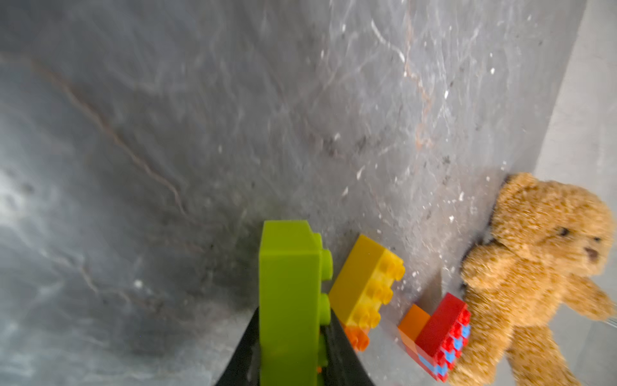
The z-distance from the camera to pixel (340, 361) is 6 centimeters.
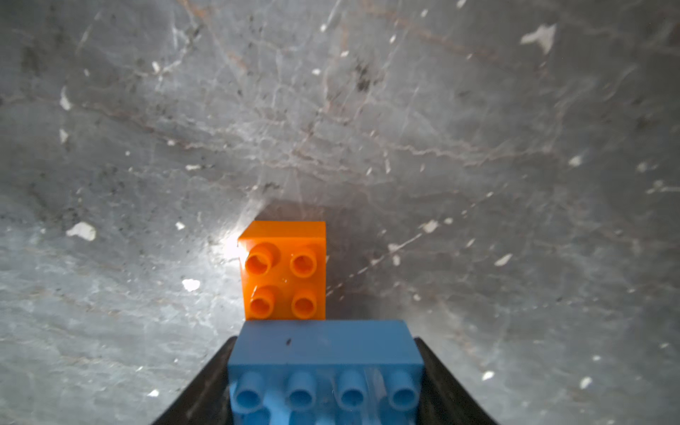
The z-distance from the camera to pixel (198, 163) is 10 centimeters.
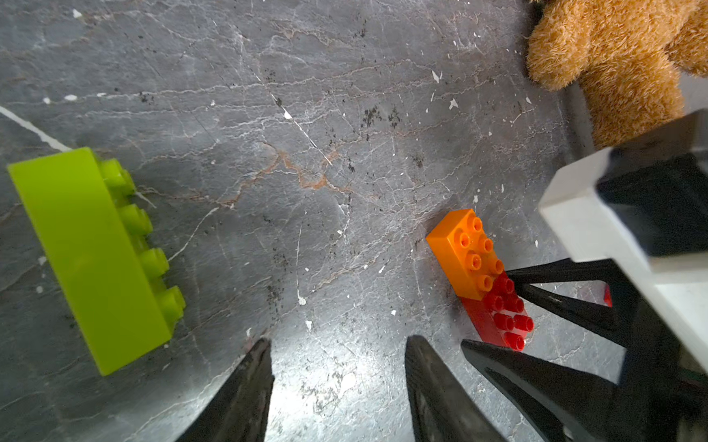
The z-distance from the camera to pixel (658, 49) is 27 centimeters.
